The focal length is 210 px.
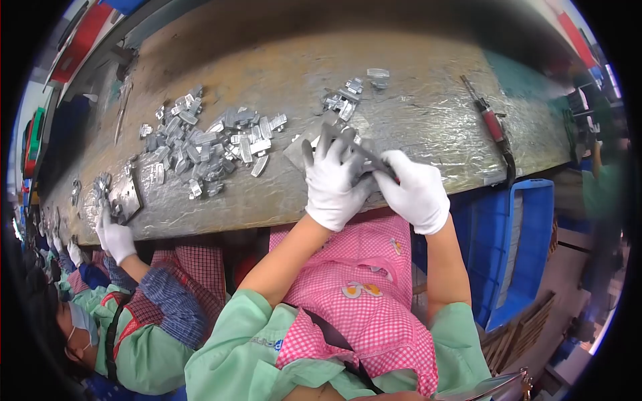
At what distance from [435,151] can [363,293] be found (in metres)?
0.310

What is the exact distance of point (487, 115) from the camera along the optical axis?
351 millimetres

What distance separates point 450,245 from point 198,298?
2.162ft

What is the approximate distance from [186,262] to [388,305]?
612 mm

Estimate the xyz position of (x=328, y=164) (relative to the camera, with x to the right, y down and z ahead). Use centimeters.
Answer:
(0.8, -4.2, 28.5)

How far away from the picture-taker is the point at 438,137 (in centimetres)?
37.4

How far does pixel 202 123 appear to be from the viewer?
382 mm

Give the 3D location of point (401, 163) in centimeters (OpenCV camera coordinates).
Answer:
(9.4, -3.7, 23.2)

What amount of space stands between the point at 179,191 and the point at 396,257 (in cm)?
50.4

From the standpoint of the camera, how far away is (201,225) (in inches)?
15.36

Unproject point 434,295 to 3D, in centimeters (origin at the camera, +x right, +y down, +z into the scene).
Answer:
(19.8, 17.8, 29.3)

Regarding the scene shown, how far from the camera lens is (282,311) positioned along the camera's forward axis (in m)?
0.239

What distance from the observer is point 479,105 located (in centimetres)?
35.6

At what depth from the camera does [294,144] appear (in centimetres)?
36.3

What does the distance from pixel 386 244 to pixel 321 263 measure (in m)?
0.145

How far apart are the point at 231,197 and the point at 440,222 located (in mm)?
372

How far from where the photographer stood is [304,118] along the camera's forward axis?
0.381 m

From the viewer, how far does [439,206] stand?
237 millimetres
